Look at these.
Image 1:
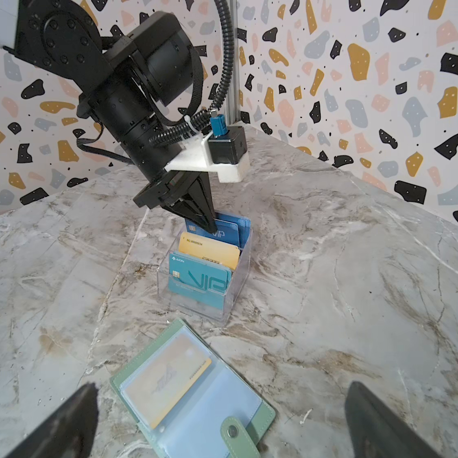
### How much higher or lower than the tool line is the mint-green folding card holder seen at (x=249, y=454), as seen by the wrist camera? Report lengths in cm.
From the hand camera's perspective, the mint-green folding card holder seen at (x=249, y=454) is offset from the gripper centerline by 18.1 cm down.

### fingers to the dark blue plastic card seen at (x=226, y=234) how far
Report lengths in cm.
Distance from the fingertips to the dark blue plastic card seen at (x=226, y=234): 30.3 cm.

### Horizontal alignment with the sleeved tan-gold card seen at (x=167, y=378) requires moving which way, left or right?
Relative to the end effector, the sleeved tan-gold card seen at (x=167, y=378) falls on the left.

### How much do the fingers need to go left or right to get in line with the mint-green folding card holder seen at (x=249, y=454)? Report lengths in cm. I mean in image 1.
To line the gripper up with the mint-green folding card holder seen at (x=249, y=454), it needs to move 2.7 cm to the right.

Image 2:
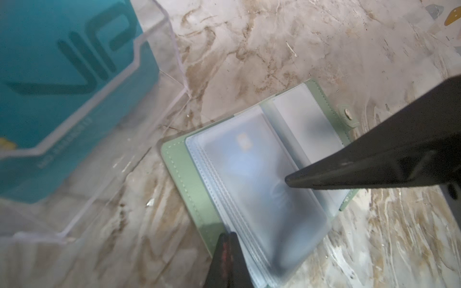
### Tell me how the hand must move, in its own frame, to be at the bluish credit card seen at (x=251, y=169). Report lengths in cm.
To touch the bluish credit card seen at (x=251, y=169), the robot must shift its gripper 1.7 cm to the right, 3.0 cm up and 2.9 cm forward.

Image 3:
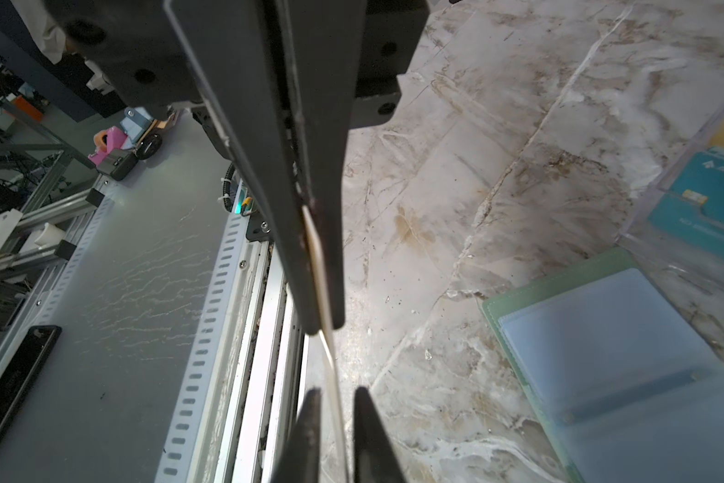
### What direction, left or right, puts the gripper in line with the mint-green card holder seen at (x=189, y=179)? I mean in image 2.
For alignment with the mint-green card holder seen at (x=189, y=179), the direction of travel is left.

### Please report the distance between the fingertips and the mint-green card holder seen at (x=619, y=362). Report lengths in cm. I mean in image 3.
The Euclidean distance from the gripper fingertips to the mint-green card holder seen at (x=619, y=362) is 20.1 cm.

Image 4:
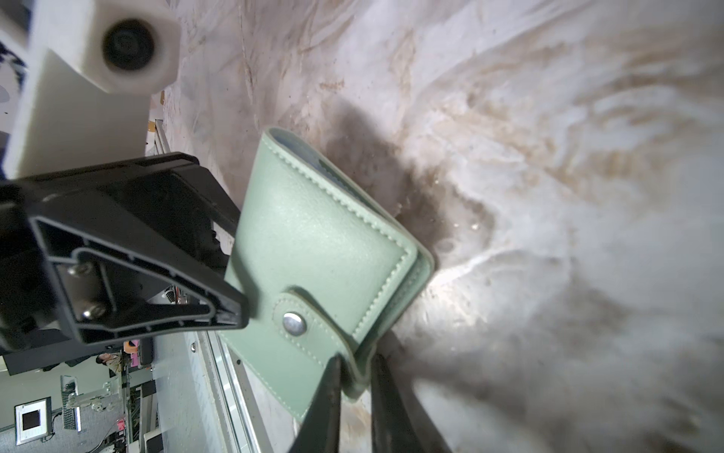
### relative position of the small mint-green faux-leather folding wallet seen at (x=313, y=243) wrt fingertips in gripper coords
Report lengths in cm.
From the current fingertip position, the small mint-green faux-leather folding wallet seen at (x=313, y=243) is reached by moving 1.3 cm to the left, 4.3 cm up and 1.3 cm forward.

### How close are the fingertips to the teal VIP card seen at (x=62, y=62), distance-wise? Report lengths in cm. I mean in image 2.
Measured from the fingertips, the teal VIP card seen at (x=62, y=62) is 10.9 cm away.

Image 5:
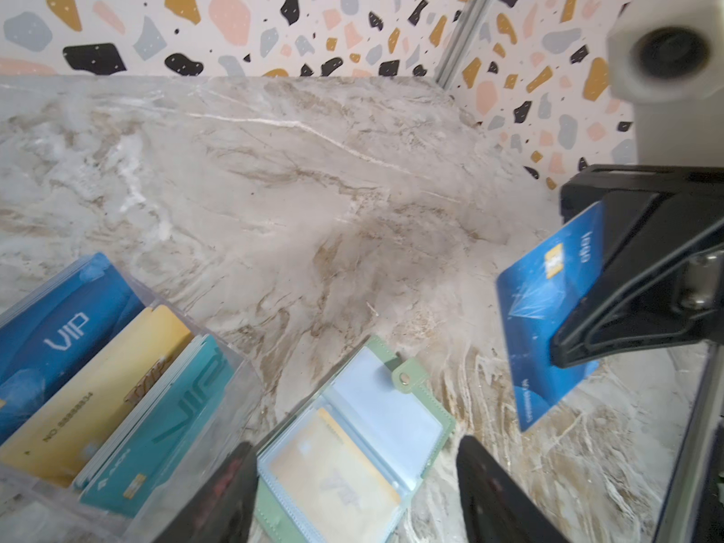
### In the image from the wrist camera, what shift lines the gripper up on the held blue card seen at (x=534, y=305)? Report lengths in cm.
Aiming the tool tip at the held blue card seen at (x=534, y=305) without moving forward requires 6.9 cm to the right and 3.0 cm up.

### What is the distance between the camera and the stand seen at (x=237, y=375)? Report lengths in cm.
The image puts the stand seen at (x=237, y=375) at a depth of 23.6 cm.

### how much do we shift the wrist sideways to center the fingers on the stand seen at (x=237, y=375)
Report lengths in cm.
The lateral move that lines the hand up with the stand seen at (x=237, y=375) is 8.8 cm to the left.

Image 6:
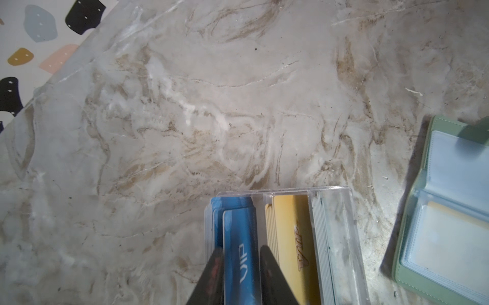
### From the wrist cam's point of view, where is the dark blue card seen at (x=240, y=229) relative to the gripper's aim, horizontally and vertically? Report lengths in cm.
Before approaching the dark blue card seen at (x=240, y=229), the arm must first move 0.0 cm to the right and 0.7 cm up.

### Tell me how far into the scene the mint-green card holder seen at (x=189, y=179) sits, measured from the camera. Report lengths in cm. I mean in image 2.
The mint-green card holder seen at (x=189, y=179) sits 9.8 cm from the camera.

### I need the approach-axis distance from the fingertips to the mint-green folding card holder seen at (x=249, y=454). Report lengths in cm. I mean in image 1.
The along-axis distance from the fingertips to the mint-green folding card holder seen at (x=249, y=454) works out to 7.6 cm.

